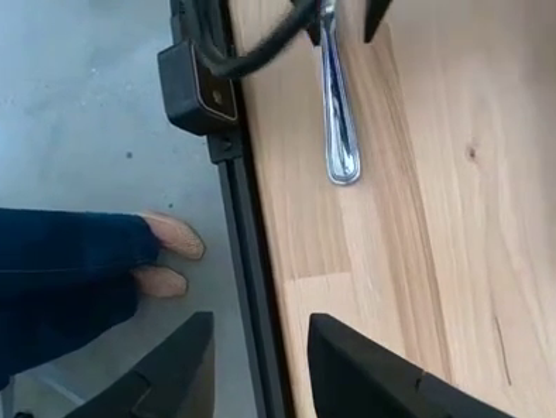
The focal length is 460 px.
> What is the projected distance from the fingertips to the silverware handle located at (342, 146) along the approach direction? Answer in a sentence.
The approach-axis offset between the TCP and the silverware handle located at (342, 146) is 7.6 inches.
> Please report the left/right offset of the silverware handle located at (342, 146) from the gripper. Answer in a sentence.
The TCP must translate sideways to align with the silverware handle located at (342, 146), by 2.5 inches to the right.
